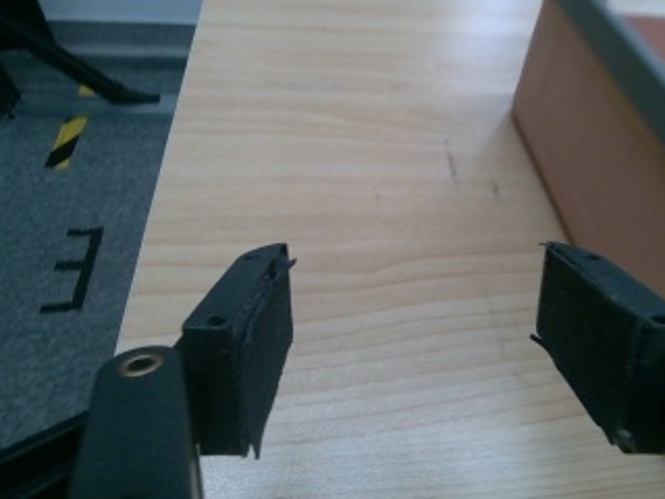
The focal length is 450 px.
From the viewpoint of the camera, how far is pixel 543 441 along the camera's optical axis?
0.153 m

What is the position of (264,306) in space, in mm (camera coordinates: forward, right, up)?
(83, -12, -10)

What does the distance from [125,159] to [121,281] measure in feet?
1.131

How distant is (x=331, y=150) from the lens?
9.65 inches

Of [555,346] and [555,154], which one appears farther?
[555,154]

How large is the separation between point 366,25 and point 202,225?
21.6 centimetres

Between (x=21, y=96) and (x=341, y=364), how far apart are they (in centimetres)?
138.2

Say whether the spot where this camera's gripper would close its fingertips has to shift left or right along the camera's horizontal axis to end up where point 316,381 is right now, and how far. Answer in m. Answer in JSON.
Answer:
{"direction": "left", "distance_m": 0.025}

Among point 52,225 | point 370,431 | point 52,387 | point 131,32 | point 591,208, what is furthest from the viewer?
point 131,32

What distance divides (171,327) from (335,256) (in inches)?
2.84

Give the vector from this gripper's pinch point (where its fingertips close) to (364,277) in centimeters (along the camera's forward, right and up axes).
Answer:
(8.3, -0.5, -0.5)

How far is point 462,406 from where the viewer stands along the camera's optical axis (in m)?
0.161

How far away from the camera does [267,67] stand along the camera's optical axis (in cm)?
29.3

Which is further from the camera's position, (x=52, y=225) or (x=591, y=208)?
(x=52, y=225)

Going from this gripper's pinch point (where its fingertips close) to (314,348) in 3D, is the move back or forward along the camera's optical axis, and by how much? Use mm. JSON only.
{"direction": "forward", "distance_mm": 62}

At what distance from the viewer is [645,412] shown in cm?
6.8

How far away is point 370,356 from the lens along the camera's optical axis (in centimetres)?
17.3

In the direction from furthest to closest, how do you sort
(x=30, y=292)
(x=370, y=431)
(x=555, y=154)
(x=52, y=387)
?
(x=30, y=292)
(x=52, y=387)
(x=555, y=154)
(x=370, y=431)

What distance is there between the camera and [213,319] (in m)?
0.072

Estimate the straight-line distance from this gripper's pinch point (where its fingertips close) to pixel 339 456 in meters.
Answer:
0.074

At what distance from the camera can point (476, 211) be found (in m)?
0.221

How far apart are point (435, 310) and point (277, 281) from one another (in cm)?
11.2

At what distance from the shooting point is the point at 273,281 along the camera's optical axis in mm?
87

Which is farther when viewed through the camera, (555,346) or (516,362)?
(516,362)

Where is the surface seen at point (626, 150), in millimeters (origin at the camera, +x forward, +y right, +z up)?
(163, 113, 38)

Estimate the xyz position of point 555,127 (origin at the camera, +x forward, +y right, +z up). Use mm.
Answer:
(215, 111, 61)

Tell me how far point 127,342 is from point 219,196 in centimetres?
7.9
